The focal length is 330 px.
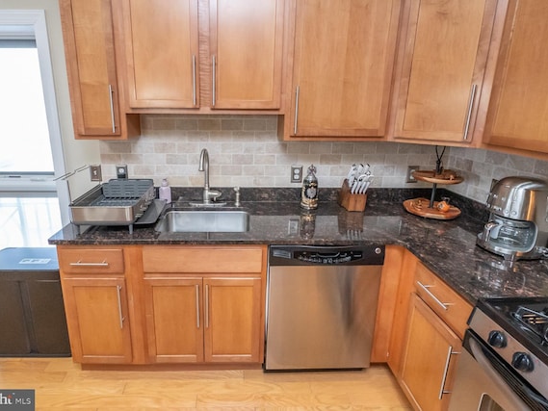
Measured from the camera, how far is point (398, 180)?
2.35 meters

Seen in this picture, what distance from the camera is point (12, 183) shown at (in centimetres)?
230

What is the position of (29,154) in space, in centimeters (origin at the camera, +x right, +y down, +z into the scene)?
(-166, -35, 229)

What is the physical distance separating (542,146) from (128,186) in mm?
2061

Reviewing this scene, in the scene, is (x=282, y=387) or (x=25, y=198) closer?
(x=282, y=387)

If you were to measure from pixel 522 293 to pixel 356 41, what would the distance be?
138 cm

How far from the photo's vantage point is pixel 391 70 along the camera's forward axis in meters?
1.81

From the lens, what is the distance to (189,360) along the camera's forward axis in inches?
75.1

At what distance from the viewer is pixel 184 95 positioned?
70.2 inches

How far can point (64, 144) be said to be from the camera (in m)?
2.16

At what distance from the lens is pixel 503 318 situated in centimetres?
107

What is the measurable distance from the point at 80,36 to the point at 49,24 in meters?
0.49

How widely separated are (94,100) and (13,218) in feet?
4.34

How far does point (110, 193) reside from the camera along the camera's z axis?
2.03 meters

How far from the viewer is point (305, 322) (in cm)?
182

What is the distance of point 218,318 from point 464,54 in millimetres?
1803

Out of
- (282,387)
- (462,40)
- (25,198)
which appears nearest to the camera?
(462,40)

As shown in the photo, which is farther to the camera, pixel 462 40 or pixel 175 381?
pixel 175 381

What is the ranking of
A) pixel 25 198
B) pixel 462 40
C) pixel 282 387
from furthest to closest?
1. pixel 25 198
2. pixel 282 387
3. pixel 462 40

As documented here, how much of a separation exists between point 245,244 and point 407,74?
1235 mm

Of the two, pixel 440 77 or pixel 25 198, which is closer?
pixel 440 77

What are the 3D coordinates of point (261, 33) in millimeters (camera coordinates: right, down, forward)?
(-64, -885, 1720)

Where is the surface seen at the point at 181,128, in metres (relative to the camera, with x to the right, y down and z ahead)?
(-0.59, -0.49, 2.15)
